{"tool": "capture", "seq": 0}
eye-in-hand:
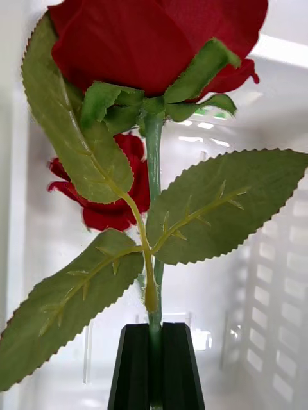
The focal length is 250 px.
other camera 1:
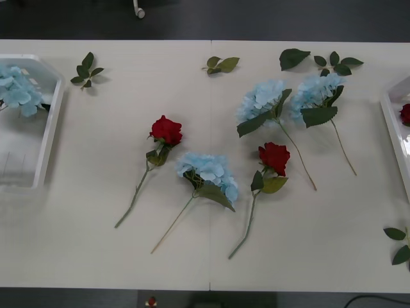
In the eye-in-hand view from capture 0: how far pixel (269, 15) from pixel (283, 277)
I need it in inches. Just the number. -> 11.0
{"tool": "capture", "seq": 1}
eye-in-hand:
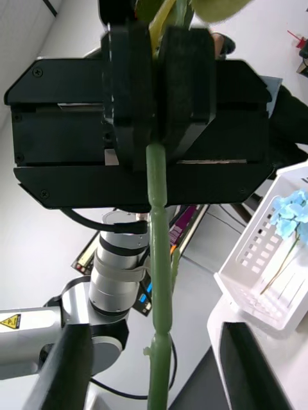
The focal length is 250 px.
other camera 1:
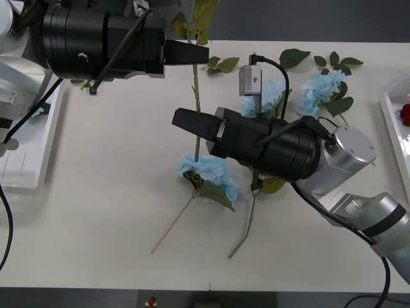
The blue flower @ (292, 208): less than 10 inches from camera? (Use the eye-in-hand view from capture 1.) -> no
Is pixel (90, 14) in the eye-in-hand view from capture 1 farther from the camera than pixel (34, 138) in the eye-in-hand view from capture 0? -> yes
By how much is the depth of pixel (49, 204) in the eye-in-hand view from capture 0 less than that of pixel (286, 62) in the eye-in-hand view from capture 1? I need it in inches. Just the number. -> 75.4
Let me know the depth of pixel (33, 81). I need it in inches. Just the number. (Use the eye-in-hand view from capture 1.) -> 4.0
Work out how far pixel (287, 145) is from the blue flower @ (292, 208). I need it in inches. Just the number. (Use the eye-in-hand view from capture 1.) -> 42.3
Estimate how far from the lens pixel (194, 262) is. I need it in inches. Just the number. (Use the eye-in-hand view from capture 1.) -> 90.2
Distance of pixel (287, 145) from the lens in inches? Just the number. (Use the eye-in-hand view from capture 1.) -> 56.9
